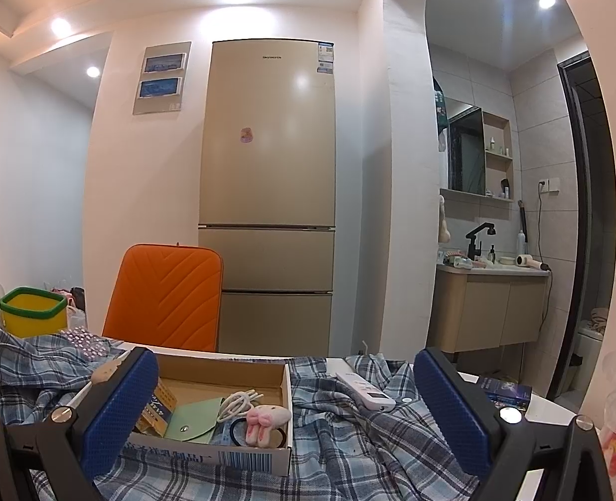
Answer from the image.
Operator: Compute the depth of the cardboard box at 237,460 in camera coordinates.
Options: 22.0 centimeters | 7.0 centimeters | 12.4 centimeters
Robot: 22.0 centimeters
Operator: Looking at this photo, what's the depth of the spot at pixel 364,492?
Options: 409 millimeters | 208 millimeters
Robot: 208 millimeters
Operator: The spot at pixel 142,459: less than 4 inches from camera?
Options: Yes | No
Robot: No
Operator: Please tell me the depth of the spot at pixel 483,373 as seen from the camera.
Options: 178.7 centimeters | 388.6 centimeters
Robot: 178.7 centimeters
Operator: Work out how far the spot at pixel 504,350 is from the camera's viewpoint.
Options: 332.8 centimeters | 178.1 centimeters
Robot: 178.1 centimeters
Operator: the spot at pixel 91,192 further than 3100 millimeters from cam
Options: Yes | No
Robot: No
